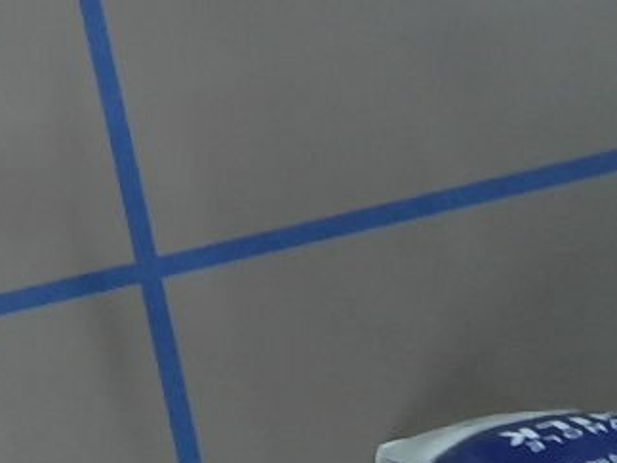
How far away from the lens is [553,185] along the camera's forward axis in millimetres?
413

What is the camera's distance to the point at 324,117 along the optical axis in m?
0.414

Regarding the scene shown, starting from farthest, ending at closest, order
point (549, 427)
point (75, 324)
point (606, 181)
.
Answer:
point (606, 181)
point (75, 324)
point (549, 427)

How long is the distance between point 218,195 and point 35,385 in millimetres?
118

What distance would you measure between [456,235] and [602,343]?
0.078m

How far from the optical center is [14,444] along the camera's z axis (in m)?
0.372

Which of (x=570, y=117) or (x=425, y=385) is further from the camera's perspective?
(x=570, y=117)

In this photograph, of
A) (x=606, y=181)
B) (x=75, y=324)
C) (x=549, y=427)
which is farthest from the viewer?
(x=606, y=181)

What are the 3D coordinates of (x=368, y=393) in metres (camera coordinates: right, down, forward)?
(0.026, 0.071, 0.387)

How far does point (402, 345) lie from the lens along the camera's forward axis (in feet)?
1.288

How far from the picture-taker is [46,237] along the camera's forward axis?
0.393 metres

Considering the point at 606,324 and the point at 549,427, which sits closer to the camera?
the point at 549,427

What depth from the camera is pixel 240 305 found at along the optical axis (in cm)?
39.2

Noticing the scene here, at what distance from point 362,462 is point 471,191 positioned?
13.0cm

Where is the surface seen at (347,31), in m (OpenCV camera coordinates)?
(0.017, -0.093, 0.423)

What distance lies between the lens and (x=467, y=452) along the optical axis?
253mm

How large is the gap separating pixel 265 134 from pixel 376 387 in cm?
12.5

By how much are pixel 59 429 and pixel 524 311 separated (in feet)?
0.691

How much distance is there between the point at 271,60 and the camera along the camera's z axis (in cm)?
41.8

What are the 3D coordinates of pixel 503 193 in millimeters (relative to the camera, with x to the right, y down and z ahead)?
(87, -17, 411)

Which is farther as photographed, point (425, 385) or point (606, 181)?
point (606, 181)

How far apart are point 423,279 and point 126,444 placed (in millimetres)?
150

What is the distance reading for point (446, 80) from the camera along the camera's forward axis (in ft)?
1.380
